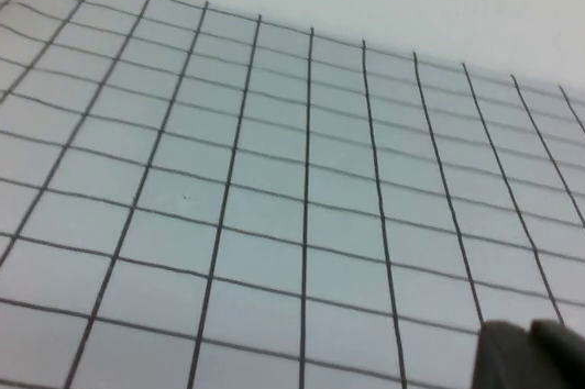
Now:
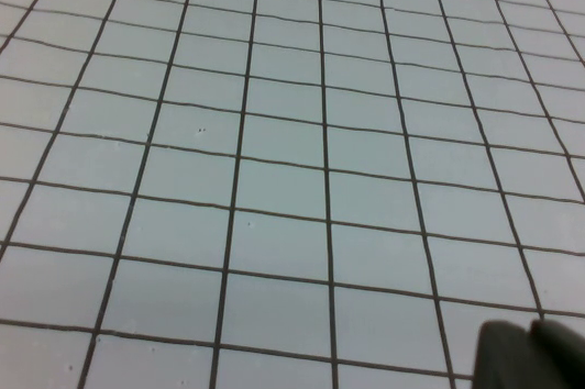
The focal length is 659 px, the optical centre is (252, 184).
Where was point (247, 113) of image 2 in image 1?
[232, 185]
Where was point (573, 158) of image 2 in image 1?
[540, 253]
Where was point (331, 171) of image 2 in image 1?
[309, 248]
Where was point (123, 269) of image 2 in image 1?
[97, 331]
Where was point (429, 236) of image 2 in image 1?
[400, 319]
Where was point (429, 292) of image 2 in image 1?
[397, 375]
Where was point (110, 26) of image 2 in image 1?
[106, 91]
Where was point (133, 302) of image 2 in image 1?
[104, 365]
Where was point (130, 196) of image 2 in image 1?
[110, 257]
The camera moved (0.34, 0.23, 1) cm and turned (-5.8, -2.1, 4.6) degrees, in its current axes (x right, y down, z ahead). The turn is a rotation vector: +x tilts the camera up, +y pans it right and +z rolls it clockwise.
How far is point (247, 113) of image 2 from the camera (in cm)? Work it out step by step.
Same point in image 1: (232, 185)
Lens distortion: small
Without the rotation = (232, 185) rotated by (5.8, 2.1, -4.6) degrees = (254, 119)
Shift in x = 254 - 247 = 7 px, too small to triangulate
Estimated depth ≈ 41.4 cm
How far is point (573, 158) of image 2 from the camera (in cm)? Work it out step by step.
Same point in image 1: (540, 253)
Lens distortion: small
Without the rotation = (540, 253) rotated by (5.8, 2.1, -4.6) degrees = (570, 162)
Shift in y = 162 - 158 = 4 px, too small to triangulate
Estimated depth ≈ 44.7 cm
